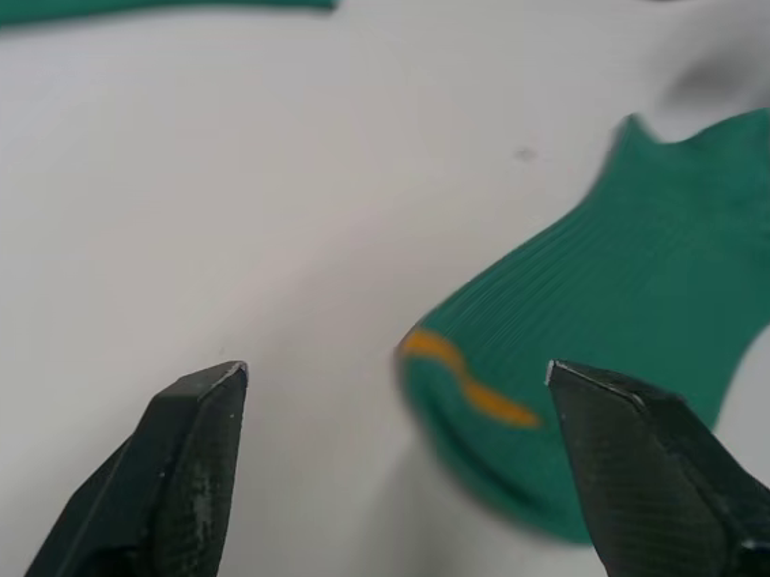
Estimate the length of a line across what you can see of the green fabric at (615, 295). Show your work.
True size ~ 8.0 cm
Opposite edges: (549, 228), (720, 403)
Apparent size = sqrt((720 - 549)**2 + (403 - 228)**2) = 245 px
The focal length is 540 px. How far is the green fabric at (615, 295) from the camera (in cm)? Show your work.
Depth = focal length * true size / apparent size = 540 * 8.0 / 245 = 17.6 cm
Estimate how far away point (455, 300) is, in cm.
16.7
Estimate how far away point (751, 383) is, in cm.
18.1
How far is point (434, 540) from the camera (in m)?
0.124
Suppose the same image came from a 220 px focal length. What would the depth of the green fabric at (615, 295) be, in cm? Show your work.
Depth = focal length * true size / apparent size = 220 * 8.0 / 245 = 7.2 cm
